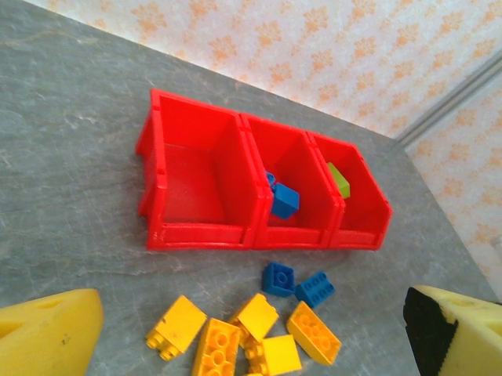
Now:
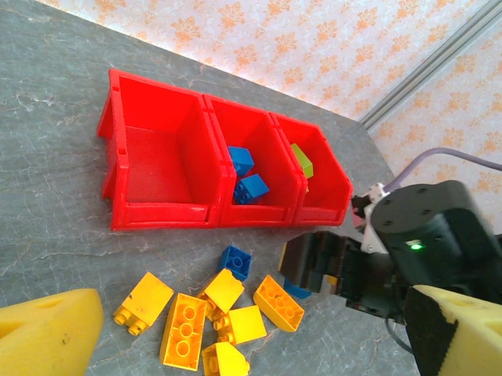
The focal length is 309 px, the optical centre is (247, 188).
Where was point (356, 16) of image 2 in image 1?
[396, 32]
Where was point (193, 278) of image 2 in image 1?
[225, 301]
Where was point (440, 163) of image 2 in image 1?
[486, 184]
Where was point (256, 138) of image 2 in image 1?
[291, 156]
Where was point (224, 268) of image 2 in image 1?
[258, 292]
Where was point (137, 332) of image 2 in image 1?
[169, 358]
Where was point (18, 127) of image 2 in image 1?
[63, 144]
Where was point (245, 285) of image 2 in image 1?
[278, 312]
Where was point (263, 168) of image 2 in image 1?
[298, 188]
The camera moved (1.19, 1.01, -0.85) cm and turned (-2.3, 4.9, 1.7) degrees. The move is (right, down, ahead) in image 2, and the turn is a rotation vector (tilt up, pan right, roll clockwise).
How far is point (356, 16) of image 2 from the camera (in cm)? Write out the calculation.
Same point in image 1: (396, 32)
Lens distortion: small
Without the rotation = (396, 32) rotated by (2.3, -4.9, -1.7) degrees = (363, 18)
Parallax in x = 363 - 356 = 7 px, too small to triangulate
Depth by eye ≈ 67.2 cm
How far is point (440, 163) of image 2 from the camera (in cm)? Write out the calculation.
Same point in image 1: (486, 184)
Lens distortion: small
Without the rotation = (486, 184) rotated by (2.3, -4.9, -1.7) degrees = (446, 166)
Parallax in x = 446 - 440 = 6 px, too small to triangulate
Depth by eye ≈ 79.9 cm
